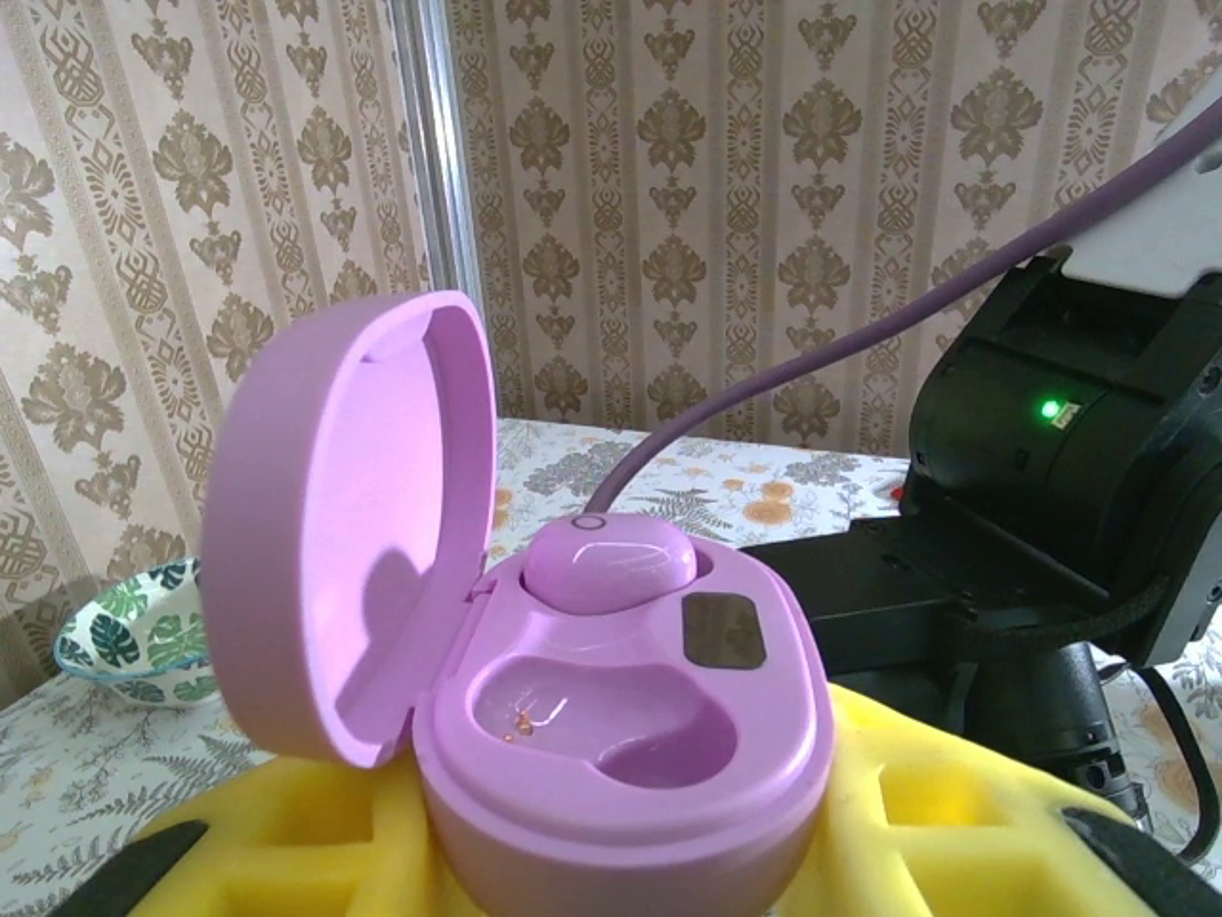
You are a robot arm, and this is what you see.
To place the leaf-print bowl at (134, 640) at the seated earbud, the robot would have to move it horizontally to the right in the image.
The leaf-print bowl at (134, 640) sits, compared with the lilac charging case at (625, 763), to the left in the photo.
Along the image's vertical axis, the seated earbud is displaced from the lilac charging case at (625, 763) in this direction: up.
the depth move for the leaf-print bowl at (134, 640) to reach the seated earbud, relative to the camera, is closer
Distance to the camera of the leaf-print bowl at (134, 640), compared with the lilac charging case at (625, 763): farther.
